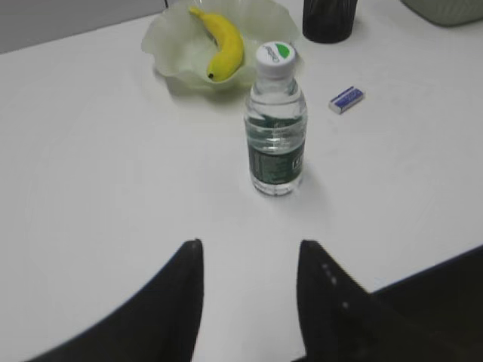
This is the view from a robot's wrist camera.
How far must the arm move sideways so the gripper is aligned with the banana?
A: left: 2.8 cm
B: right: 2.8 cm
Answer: A
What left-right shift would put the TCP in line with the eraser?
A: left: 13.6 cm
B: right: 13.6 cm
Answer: B
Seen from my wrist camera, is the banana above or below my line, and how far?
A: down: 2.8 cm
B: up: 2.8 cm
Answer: B
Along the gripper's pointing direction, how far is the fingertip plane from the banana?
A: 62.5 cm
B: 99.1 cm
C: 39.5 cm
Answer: C
